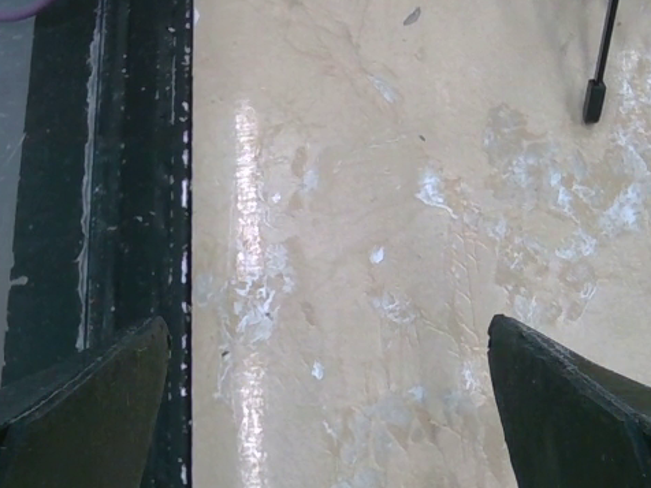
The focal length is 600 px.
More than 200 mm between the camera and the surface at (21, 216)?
Yes.

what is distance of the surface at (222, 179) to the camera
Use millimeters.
358 mm.

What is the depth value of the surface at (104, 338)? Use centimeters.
33.9 cm.

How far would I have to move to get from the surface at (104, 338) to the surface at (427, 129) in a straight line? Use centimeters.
22.1 cm.

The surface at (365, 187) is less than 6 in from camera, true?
No.

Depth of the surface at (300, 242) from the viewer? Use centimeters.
33.9 cm.

